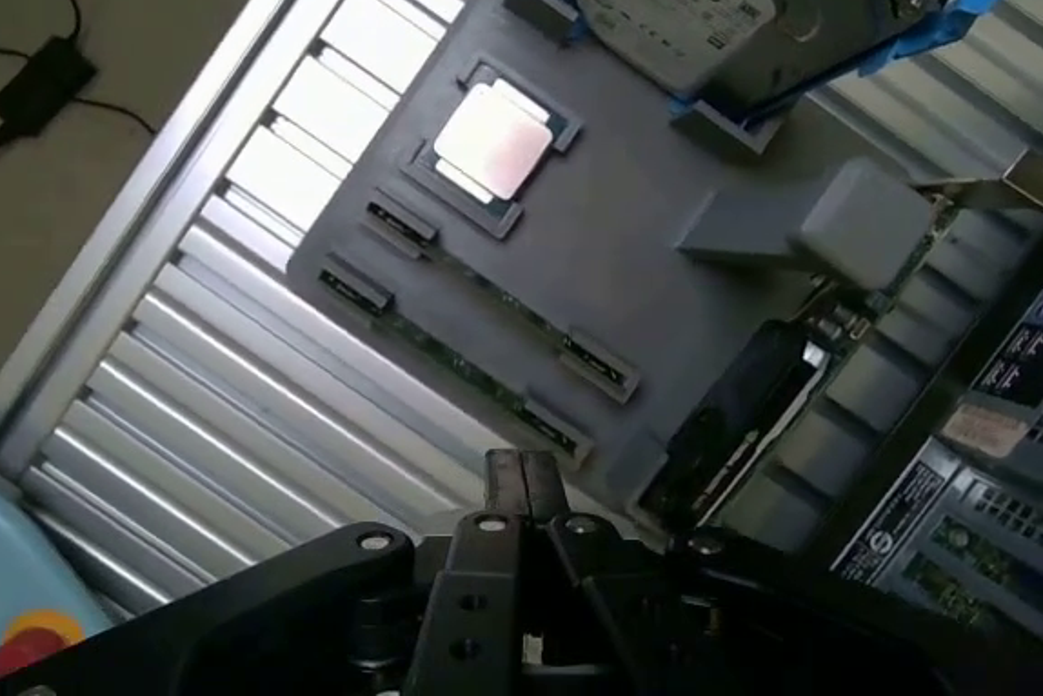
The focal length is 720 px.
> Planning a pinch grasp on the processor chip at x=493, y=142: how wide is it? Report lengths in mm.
43mm.
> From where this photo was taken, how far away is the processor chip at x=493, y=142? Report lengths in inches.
12.3in.
